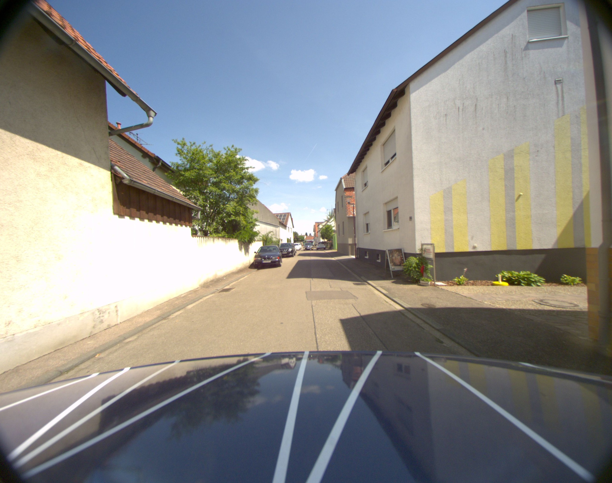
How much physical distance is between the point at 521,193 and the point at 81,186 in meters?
11.6

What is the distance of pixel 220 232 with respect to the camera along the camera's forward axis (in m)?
13.2

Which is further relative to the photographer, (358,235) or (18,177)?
(358,235)

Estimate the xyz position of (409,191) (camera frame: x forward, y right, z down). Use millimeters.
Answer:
(7918, 3770, -1923)

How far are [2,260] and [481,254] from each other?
10.9m

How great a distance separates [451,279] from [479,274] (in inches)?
34.6

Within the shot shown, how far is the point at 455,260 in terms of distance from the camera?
24.3ft

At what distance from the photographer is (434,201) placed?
7468 millimetres

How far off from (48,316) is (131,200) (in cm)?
269

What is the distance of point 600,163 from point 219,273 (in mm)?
10858

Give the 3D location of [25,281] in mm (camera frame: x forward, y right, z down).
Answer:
(3024, -3958, 535)

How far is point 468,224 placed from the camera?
7.33 meters

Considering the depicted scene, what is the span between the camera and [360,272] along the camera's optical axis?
36.5 feet

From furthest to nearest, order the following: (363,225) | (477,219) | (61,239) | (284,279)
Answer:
(363,225)
(284,279)
(477,219)
(61,239)

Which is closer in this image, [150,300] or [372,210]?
[150,300]

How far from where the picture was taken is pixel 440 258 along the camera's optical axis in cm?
747

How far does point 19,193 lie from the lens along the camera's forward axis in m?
2.99

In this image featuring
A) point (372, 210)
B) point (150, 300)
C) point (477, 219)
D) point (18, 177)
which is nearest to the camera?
point (18, 177)

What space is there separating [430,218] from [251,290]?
6847 millimetres

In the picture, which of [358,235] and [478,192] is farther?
[358,235]

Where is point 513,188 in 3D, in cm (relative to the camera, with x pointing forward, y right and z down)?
(712, 683, -185)

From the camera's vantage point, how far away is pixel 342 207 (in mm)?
24089

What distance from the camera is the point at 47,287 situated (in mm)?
3268
